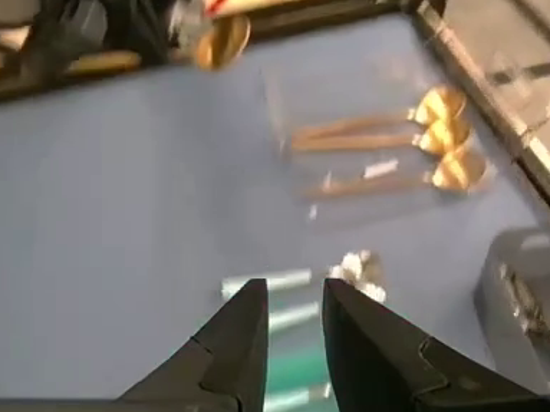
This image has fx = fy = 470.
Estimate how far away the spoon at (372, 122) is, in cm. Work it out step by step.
Real size ≈ 18.5 cm
Endpoints: (313, 139), (464, 97)
Size in pixels = √((464 − 313)² + (139 − 97)²) = 157 px
Depth = focal length × real size ÷ size in pixels = 470 × 18.5 ÷ 157 = 55.4 cm
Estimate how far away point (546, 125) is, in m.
1.65
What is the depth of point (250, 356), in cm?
6.9
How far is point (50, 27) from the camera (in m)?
0.28
